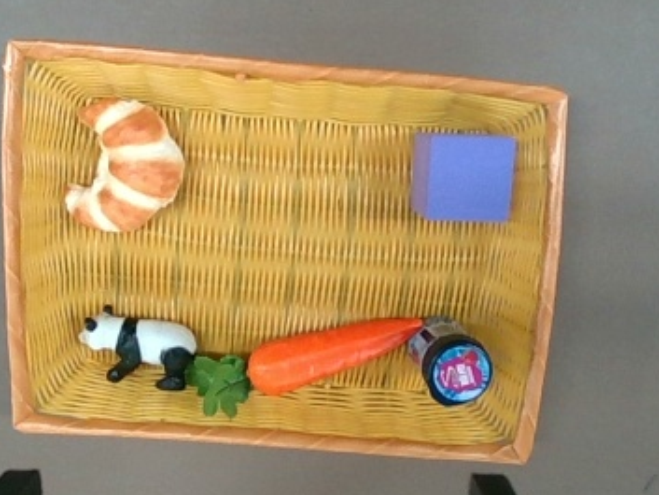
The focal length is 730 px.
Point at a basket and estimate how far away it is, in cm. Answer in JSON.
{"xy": [292, 234], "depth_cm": 57.8}
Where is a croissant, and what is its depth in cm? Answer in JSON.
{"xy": [139, 169], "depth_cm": 51.7}
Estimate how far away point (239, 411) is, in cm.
56.2
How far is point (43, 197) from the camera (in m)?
0.54
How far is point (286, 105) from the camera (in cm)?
54.3
